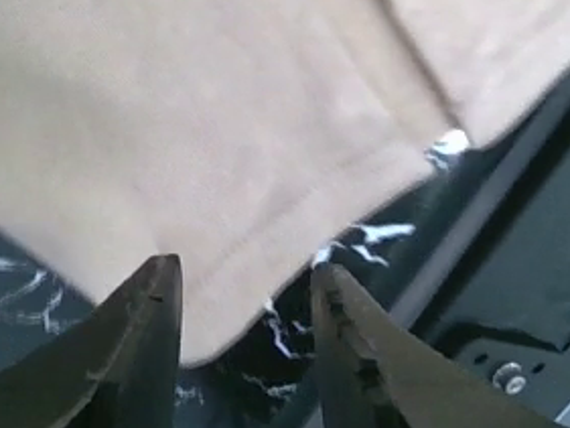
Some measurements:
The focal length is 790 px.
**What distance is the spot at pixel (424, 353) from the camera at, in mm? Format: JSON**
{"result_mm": 101}

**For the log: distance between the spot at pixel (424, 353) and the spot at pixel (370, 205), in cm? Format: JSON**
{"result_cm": 14.7}

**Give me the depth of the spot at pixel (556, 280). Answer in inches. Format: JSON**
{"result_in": 12.8}

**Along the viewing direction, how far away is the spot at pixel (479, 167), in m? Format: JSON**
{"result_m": 0.268}

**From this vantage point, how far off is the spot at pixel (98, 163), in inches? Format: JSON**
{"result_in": 8.0}

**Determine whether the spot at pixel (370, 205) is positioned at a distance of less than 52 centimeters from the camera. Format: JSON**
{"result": true}

